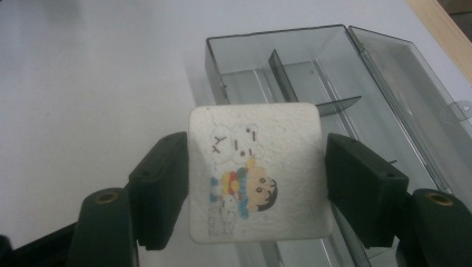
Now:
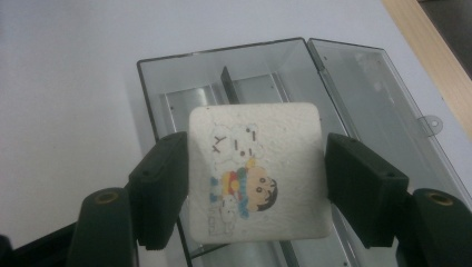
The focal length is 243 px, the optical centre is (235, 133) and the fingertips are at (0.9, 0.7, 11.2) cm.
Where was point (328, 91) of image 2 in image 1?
[372, 74]
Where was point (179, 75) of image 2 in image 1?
[237, 55]
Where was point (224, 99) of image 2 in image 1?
[271, 83]
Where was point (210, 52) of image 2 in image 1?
[263, 34]
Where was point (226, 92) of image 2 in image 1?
[275, 76]
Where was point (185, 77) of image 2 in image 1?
[240, 58]
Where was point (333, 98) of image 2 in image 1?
[377, 80]
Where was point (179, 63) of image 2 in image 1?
[237, 44]
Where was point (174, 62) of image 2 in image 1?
[233, 42]
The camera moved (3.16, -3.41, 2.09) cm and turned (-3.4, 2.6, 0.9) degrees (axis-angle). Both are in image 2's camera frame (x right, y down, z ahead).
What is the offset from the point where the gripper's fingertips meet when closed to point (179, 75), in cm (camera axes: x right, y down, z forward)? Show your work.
Match in image 1: (237, 55)
Lens distortion: small
Without the rotation = (237, 55) rotated by (3.4, -2.6, -0.9) degrees = (225, 39)
Disparity in x = 225 - 179 = 46 px
Pixels from centre = 225 - 235 = -10 px
Depth = (focal length * move right - pixels from centre * move ahead) / disparity = (243 * 3.16 - (-10) * 2.09) / 46 = (767.88 - (-20.9)) / 46 = 788.78 / 46 = 17.1 cm
Right of the camera = (x - centre x) * depth / focal length = (179 - 235) * 17.1 / 243 = -3.9 cm
Down from the camera = (y - centre y) * depth / focal length = (75 - 133) * 17.1 / 243 = -4.1 cm
Offset = (right, down, depth) - fingertips = (-3.9, -4.1, 17.1) - (0.9, 0.7, 11.2) = (-4.8, -4.8, 5.9) cm
Between the fingers? no
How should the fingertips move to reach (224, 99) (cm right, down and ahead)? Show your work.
Match in image 1: (271, 83)
Lens distortion: small
Without the rotation = (271, 83) rotated by (3.4, -2.6, -0.9) degrees = (259, 68)
Disparity in x = 259 - 224 = 35 px
Pixels from centre = 259 - 235 = 24 px
Depth = (focal length * move right - pixels from centre * move ahead) / disparity = (243 * 3.16 - 24 * 2.09) / 35 = (767.88 - 50.16) / 35 = 717.72 / 35 = 20.5 cm
Right of the camera = (x - centre x) * depth / focal length = (224 - 235) * 20.5 / 243 = -0.9 cm
Down from the camera = (y - centre y) * depth / focal length = (99 - 133) * 20.5 / 243 = -2.9 cm
Offset = (right, down, depth) - fingertips = (-0.9, -2.9, 20.5) - (0.9, 0.7, 11.2) = (-1.8, -3.6, 9.3) cm
Between the fingers? no
